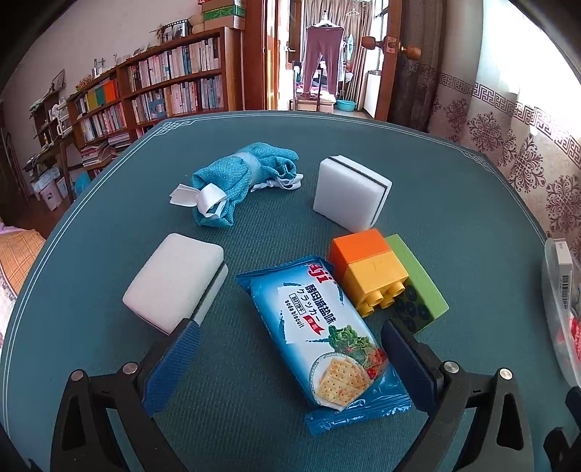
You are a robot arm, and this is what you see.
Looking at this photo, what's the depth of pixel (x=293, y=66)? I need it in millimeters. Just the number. 2070
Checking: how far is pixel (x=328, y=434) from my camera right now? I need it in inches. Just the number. 3.4
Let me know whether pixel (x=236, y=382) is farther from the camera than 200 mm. No
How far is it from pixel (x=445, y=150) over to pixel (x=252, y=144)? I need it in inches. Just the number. 14.5
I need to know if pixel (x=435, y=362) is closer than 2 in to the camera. No
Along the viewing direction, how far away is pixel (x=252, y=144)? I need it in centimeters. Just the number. 19.2
